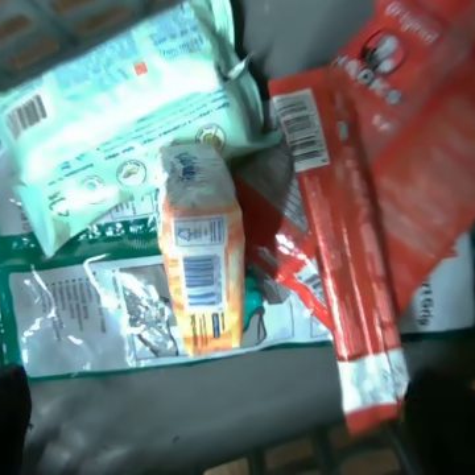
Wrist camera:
Question: How much more must the gripper move forward for its fingers to be level with the orange carton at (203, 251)? (in millimeters) Just the number.
Answer: 58

Question: Measure the sideways offset of the orange carton from the jaws. (in millimeters)
Answer: left by 3

